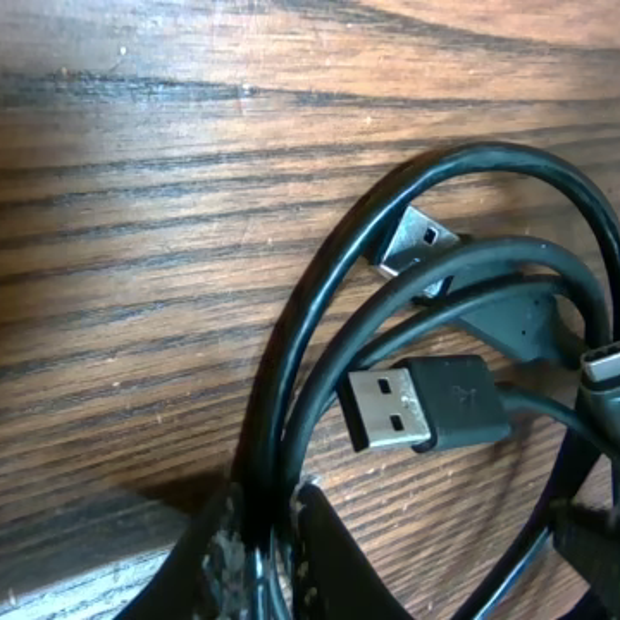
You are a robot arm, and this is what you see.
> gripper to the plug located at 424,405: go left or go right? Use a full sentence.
The side of the gripper that the plug located at 424,405 is on is the right.
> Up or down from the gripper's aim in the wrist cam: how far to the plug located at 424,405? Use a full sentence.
The vertical component of the plug located at 424,405's offset from the gripper axis, in the wrist image, is 0.018 metres up.
